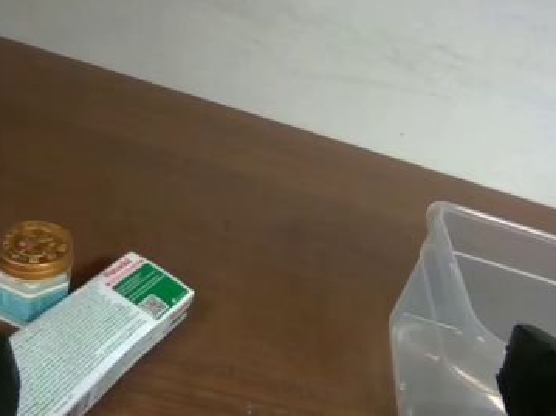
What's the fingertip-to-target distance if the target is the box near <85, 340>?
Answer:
18.6 cm
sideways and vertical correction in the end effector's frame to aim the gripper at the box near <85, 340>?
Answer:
left by 8.9 cm, down by 11.2 cm
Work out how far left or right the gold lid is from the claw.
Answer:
left by 12.2 cm
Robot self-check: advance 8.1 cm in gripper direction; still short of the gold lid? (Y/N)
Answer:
Y
